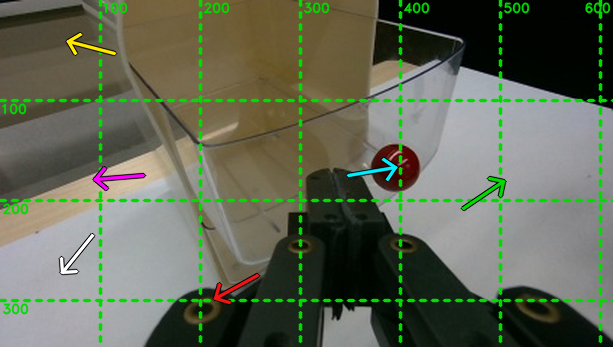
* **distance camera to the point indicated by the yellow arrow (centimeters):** 118.9
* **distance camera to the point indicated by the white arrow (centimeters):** 25.7
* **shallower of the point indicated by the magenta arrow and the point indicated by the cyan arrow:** point indicated by the cyan arrow
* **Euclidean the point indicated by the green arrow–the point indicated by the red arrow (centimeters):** 33.2
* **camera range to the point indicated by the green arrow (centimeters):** 31.3
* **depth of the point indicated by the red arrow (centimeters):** 6.1
